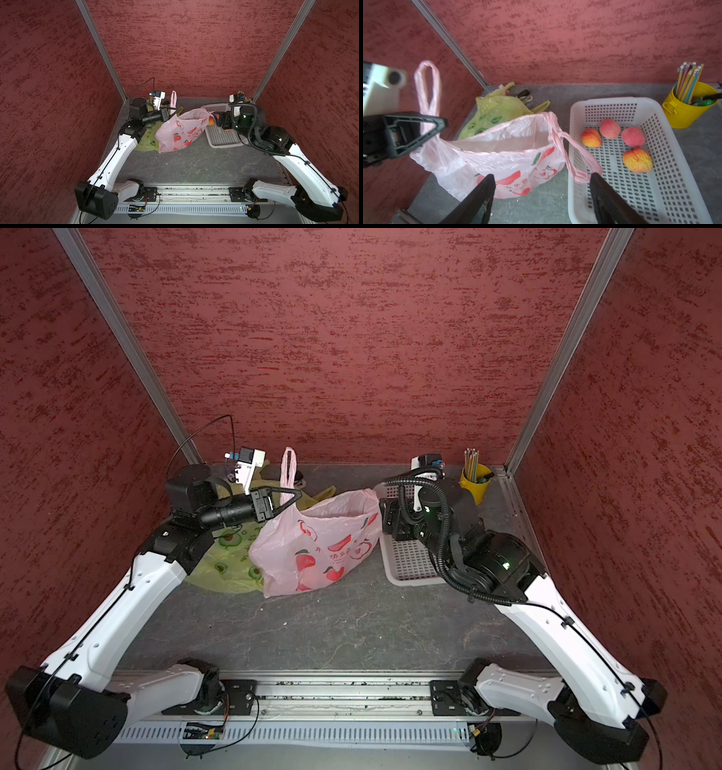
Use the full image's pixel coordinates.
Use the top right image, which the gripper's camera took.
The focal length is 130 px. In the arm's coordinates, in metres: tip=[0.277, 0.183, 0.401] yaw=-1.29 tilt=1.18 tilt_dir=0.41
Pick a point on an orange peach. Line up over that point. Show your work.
Orange peach: at (591, 138)
Going straight down, the gripper lands at: (578, 209)
Error right in the image ≈ 0.075 m
Error up in the image ≈ 0.178 m
Image right, in the arm's axes = (cos(yaw), sin(yaw)) = (cos(-1.29), sin(-1.29)) = (0.277, -0.961)
Image up, in the arm's axes = (-sin(yaw), cos(yaw)) = (0.961, 0.277)
Move = error right × image right + error up × image up = 0.075 × (0.277, -0.961) + 0.178 × (0.961, 0.277) = (0.192, -0.023) m
Target = tip + move = (0.277, 0.183) + (0.192, -0.023) = (0.469, 0.160) m
Length of the move = √(0.192² + (-0.023)²) = 0.193 m
Lined up before the move (within 0.02 m)? 0.193 ≥ 0.02, so no
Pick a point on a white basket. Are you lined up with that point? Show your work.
White basket: at (615, 101)
Going straight down, the gripper lands at: (578, 209)
Error right in the image ≈ 0.178 m
Error up in the image ≈ 0.275 m
Image right, in the arm's axes = (cos(yaw), sin(yaw)) = (cos(-1.29), sin(-1.29)) = (0.277, -0.961)
Image up, in the arm's axes = (-sin(yaw), cos(yaw)) = (0.961, 0.277)
Move = error right × image right + error up × image up = 0.178 × (0.277, -0.961) + 0.275 × (0.961, 0.277) = (0.314, -0.095) m
Target = tip + move = (0.277, 0.183) + (0.314, -0.095) = (0.591, 0.088) m
Length of the move = √(0.314² + (-0.095)²) = 0.328 m
Lined up (within 0.02 m)? 0.328 ≥ 0.02, so no
